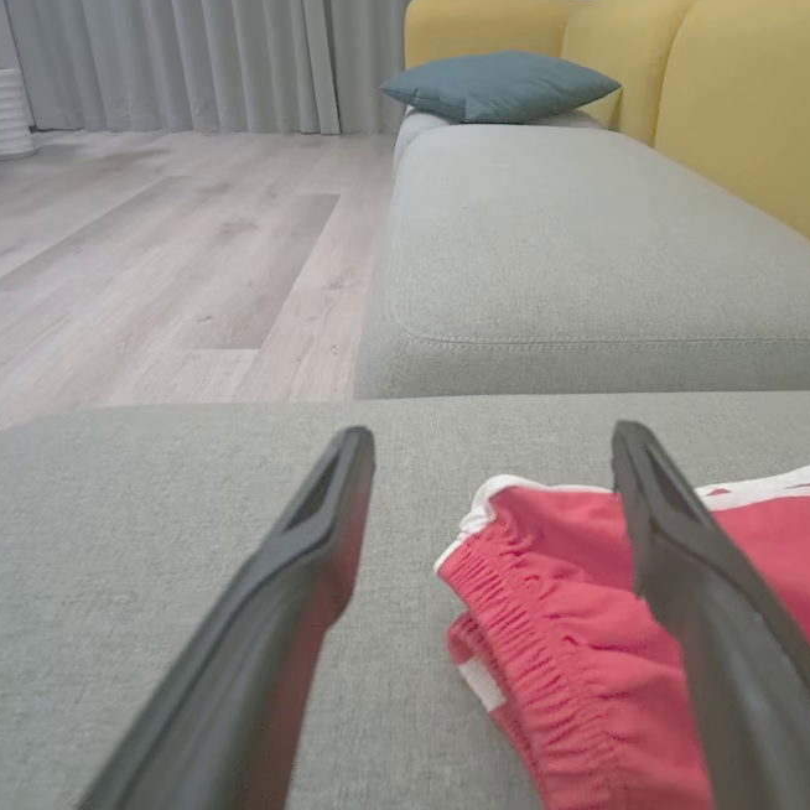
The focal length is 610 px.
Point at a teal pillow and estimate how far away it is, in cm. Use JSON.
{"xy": [508, 87], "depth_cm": 147.3}
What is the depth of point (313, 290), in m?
1.45
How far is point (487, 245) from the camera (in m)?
0.65
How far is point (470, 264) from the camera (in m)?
0.61
